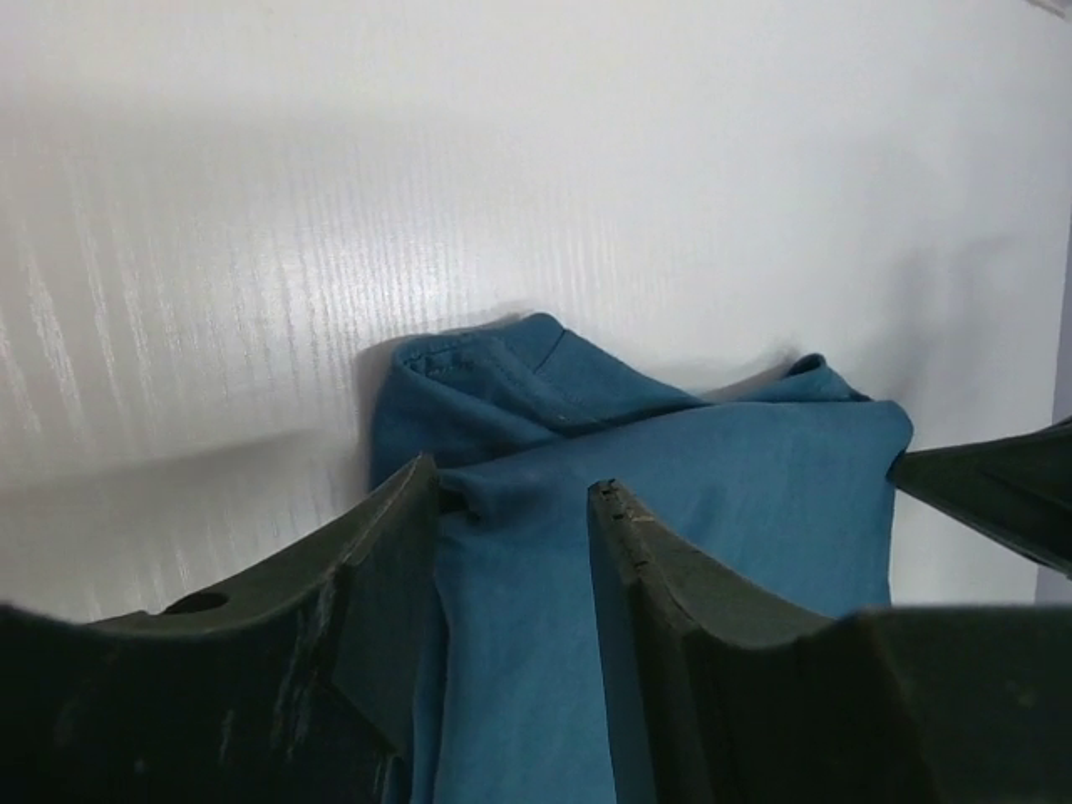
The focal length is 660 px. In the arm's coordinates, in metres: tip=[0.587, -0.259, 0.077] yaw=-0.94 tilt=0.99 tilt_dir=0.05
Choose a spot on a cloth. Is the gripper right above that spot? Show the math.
Cloth: pixel (767, 478)
Going straight down, the gripper lands at: (421, 466)
Error right in the image ~ 0.149 m
Error up in the image ~ -0.021 m
Image right, in the arm's axes = (cos(yaw), sin(yaw)) = (cos(-0.94), sin(-0.94)) = (0.590, -0.808)
Image up, in the arm's axes = (-sin(yaw), cos(yaw)) = (0.808, 0.590)
Move = error right * image right + error up * image up = 0.149 * (0.590, -0.808) + (-0.021) * (0.808, 0.590) = (0.071, -0.133) m
Target = tip + move = (0.587, -0.259) + (0.071, -0.133) = (0.658, -0.392) m
Distance to move = sqrt(0.071**2 + (-0.133)**2) = 0.151 m
Lined up (within 0.02 m)? 0.151 >= 0.02, so no
